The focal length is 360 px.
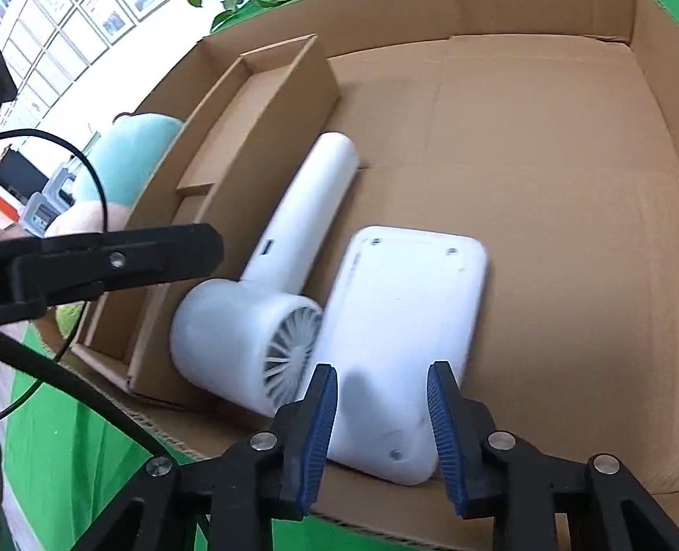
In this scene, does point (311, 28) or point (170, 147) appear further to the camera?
point (311, 28)

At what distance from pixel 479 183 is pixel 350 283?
93 millimetres

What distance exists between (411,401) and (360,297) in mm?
50

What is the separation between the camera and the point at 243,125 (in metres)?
0.227

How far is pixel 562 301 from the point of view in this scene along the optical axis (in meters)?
0.136

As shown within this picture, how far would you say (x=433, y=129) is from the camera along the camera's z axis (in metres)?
0.213

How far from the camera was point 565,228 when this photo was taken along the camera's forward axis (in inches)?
5.85

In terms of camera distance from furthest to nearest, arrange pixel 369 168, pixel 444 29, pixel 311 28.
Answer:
pixel 311 28 > pixel 444 29 > pixel 369 168

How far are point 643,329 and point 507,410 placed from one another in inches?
2.88

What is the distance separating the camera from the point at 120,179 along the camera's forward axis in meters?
0.204

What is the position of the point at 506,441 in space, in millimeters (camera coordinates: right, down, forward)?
(37, 39, 68)

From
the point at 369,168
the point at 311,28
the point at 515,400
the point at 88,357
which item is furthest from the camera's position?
the point at 311,28

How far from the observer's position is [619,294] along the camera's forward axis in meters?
0.124

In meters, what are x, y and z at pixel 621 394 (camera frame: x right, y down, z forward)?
(0.115, 0.050, 0.106)

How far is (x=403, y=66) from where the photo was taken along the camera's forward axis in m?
0.262

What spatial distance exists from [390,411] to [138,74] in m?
1.910

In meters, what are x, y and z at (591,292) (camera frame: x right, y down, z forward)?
(0.113, 0.007, 0.131)

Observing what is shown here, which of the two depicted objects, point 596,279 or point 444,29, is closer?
point 596,279

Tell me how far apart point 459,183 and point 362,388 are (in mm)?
124

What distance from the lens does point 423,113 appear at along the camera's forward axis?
224 millimetres

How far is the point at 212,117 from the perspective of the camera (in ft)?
0.799

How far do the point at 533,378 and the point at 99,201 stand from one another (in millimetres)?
270
